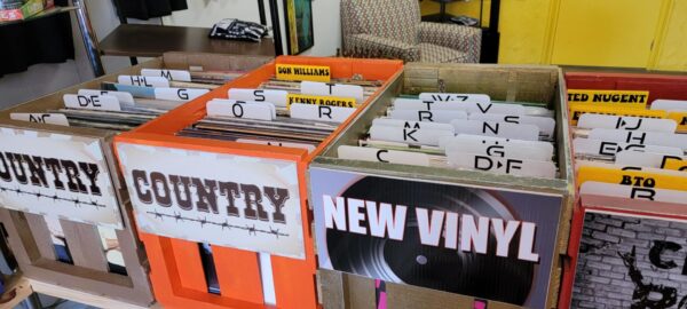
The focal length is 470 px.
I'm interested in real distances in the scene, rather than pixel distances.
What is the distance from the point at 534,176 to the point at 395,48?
2724 mm

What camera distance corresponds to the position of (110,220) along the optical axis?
0.92 meters

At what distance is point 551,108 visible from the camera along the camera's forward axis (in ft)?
3.70

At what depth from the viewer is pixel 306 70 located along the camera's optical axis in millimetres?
1281

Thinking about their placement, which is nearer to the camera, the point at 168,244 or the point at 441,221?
the point at 441,221

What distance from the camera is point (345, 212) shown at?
73 centimetres

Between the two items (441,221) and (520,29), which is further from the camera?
(520,29)

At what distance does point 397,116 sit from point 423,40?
3.20 meters

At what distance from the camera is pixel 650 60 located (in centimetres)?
472

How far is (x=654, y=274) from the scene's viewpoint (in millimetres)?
667

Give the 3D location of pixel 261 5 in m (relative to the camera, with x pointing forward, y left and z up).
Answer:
(1.97, 0.34, 0.62)

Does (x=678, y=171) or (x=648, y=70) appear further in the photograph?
(x=648, y=70)

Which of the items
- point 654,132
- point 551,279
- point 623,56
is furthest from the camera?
point 623,56

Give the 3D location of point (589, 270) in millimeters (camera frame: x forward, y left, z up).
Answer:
(693, -361, -171)

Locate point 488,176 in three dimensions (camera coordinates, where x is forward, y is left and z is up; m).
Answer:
(0.65, -0.20, -0.03)

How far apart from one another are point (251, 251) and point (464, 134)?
45 centimetres

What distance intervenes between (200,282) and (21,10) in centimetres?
74

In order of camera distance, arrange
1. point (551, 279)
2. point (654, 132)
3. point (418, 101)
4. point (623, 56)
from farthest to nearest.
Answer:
point (623, 56)
point (418, 101)
point (654, 132)
point (551, 279)

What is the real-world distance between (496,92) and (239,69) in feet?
2.34

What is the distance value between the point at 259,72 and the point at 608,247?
91cm

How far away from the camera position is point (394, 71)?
49.1 inches

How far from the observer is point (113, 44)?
1685 millimetres

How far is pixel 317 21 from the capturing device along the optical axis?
396 cm
